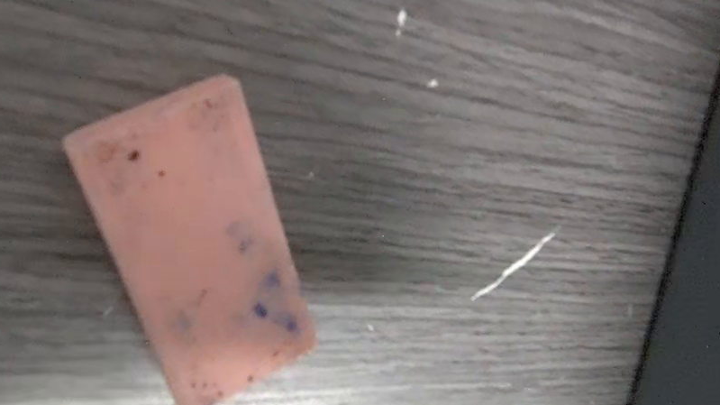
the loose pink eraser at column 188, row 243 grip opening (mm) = 25
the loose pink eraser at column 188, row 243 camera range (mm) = 88
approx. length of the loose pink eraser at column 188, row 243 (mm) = 45
